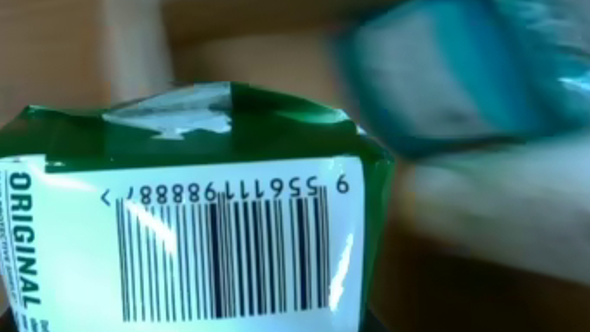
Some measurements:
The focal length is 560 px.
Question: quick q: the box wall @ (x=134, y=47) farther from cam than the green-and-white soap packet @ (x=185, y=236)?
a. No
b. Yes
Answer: b

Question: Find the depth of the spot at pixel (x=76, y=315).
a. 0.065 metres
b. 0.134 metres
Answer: a

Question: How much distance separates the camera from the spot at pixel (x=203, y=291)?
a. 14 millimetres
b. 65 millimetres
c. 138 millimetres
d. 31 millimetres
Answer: b

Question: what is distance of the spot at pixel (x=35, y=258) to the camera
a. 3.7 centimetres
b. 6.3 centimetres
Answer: b

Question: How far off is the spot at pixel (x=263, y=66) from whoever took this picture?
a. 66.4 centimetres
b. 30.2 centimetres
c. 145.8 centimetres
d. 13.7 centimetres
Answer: b

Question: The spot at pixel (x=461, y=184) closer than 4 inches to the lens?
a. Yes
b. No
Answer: b

